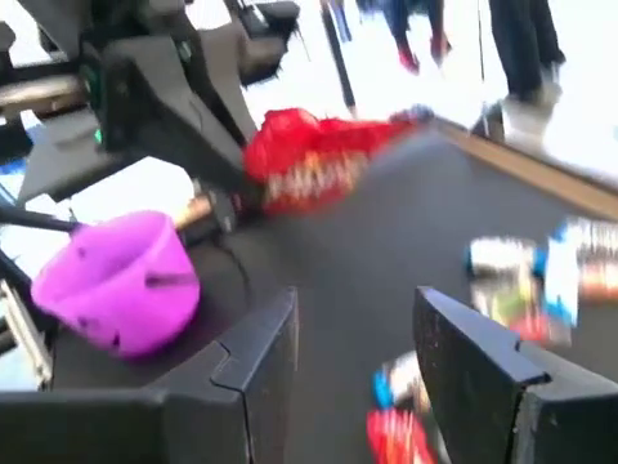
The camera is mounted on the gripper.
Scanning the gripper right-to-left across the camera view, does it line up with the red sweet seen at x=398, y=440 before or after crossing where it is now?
before

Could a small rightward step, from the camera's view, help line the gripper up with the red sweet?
yes

